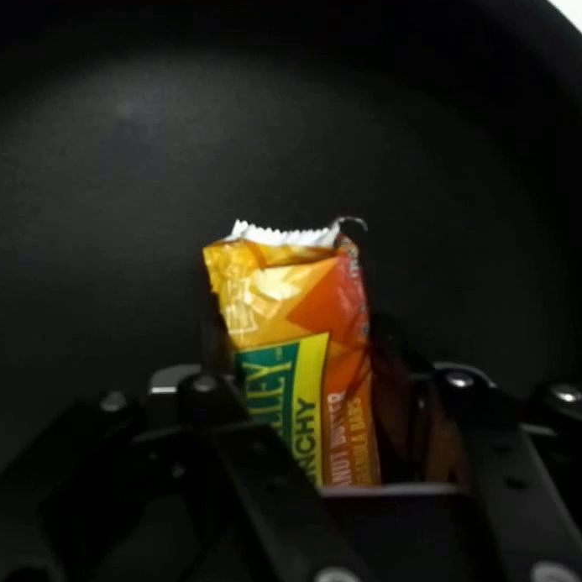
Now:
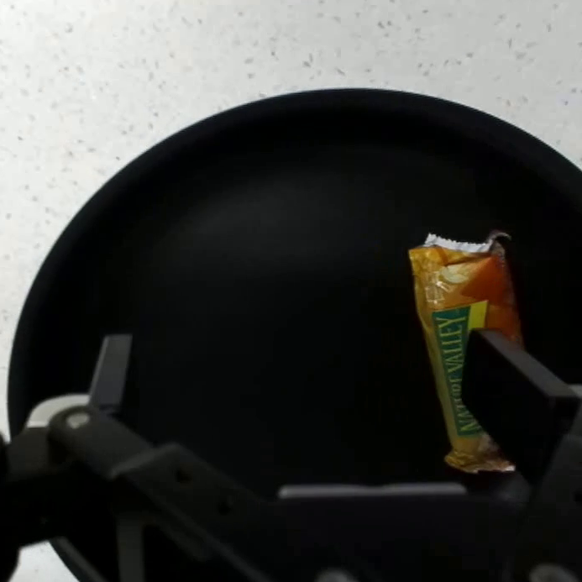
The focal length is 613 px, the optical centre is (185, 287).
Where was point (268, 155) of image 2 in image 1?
[250, 33]
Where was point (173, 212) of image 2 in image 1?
[90, 58]
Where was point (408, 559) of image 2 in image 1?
on the gripper
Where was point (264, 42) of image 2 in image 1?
out of view
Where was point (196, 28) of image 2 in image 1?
out of view
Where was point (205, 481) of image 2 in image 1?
on the gripper
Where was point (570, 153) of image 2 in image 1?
out of view
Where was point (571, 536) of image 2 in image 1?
on the gripper
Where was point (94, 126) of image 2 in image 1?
out of view
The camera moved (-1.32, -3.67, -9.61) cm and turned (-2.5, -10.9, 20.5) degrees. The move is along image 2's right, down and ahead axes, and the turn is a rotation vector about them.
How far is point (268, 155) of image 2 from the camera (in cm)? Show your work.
Match in image 1: (250, 33)
Lens distortion: small
With the camera's turn undone = (250, 33) rotated by (2.5, 10.9, -20.5) degrees = (268, -33)
Shift in y = -33 − 155 = -188 px
Pixels from centre = -33 − 287 = -320 px
Depth = (focal length × move down − pixels from centre × move ahead) / shift = (613 × (-3.67) − (-320) × (-9.61)) / (-188) = (-2249.71 − 3075.2) / (-188) = -5324.91 / (-188) = 28.3 cm
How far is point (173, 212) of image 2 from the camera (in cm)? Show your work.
Match in image 1: (90, 58)
Lens distortion: small
With the camera's turn undone = (90, 58) rotated by (2.5, 10.9, -20.5) degrees = (126, 61)
Shift in y = 61 − 212 = -151 px
Pixels from centre = 61 − 287 = -226 px
Depth = (focal length × move down − pixels from centre × move ahead) / shift = (613 × (-3.67) − (-226) × (-9.61)) / (-151) = (-2249.71 − 2171.86) / (-151) = -4421.57 / (-151) = 29.3 cm
